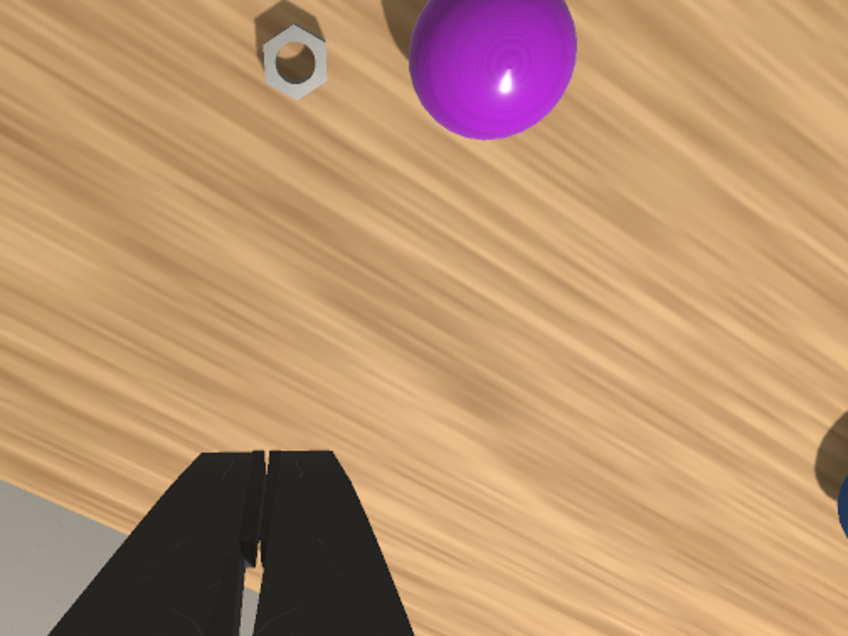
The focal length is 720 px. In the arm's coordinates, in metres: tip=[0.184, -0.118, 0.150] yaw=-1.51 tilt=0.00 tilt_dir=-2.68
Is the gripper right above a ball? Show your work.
Ball: pixel (492, 51)
Where the gripper would land: (294, 230)
Error right in the picture ≈ 0.046 m
Error up in the picture ≈ 0.052 m
Picture right, in the arm's axes = (cos(yaw), sin(yaw)) = (cos(-1.51), sin(-1.51)) = (0.061, -0.998)
Picture up, in the arm's axes = (-sin(yaw), cos(yaw)) = (0.998, 0.061)
Move = error right × picture right + error up × picture up = 0.046 × (0.061, -0.998) + 0.052 × (0.998, 0.061) = (0.055, -0.043) m
Goal = tip + move = (0.184, -0.118) + (0.055, -0.043) = (0.239, -0.161) m
Length of the move = √(0.055² + (-0.043)²) = 0.070 m
Lined up (within 0.02 m)? 0.070 ≥ 0.02, so no
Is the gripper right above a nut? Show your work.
Nut: pixel (280, 78)
Where the gripper would land: (294, 230)
Error right in the picture ≈ -0.001 m
Error up in the picture ≈ 0.044 m
Picture right, in the arm's axes = (cos(yaw), sin(yaw)) = (cos(-1.51), sin(-1.51)) = (0.061, -0.998)
Picture up, in the arm's axes = (-sin(yaw), cos(yaw)) = (0.998, 0.061)
Move = error right × picture right + error up × picture up = -0.001 × (0.061, -0.998) + 0.044 × (0.998, 0.061) = (0.044, 0.004) m
Goal = tip + move = (0.184, -0.118) + (0.044, 0.004) = (0.228, -0.114) m
Length of the move = √(0.044² + 0.004²) = 0.044 m
Lined up (within 0.02 m)? 0.044 ≥ 0.02, so no
